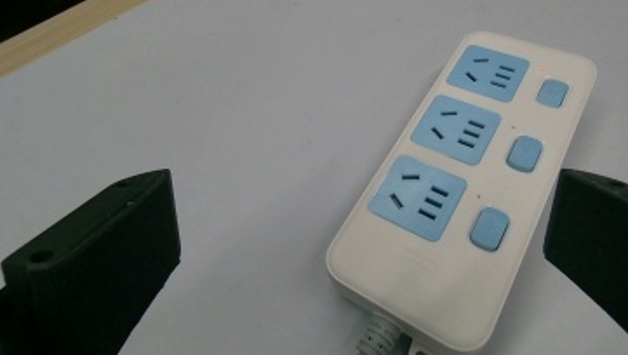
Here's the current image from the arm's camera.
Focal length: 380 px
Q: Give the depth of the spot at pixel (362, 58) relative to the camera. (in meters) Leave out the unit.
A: 0.256
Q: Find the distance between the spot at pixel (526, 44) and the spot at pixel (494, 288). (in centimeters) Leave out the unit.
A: 13.9
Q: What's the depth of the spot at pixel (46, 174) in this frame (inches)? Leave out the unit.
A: 9.8
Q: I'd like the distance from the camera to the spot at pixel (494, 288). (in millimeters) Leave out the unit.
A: 140
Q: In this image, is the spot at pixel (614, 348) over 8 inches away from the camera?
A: No
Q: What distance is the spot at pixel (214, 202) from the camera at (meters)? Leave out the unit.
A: 0.217
